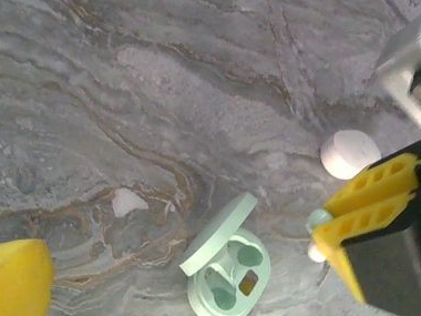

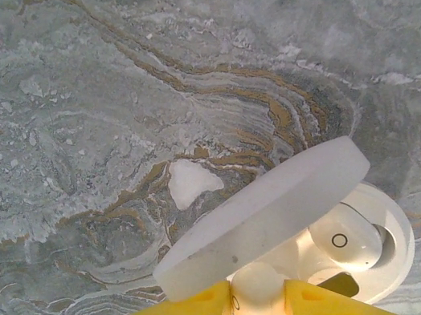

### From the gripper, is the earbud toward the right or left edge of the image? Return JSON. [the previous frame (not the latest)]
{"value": "right"}

